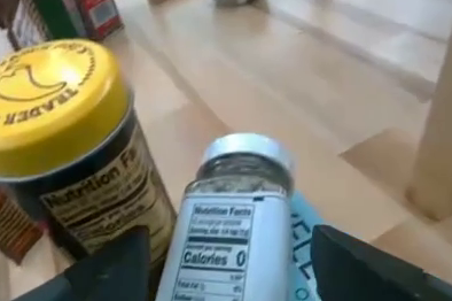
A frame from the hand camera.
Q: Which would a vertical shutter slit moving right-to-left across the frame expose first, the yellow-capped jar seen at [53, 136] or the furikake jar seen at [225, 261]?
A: the furikake jar
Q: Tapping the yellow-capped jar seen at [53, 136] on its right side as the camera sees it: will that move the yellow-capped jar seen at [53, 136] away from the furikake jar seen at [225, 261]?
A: yes
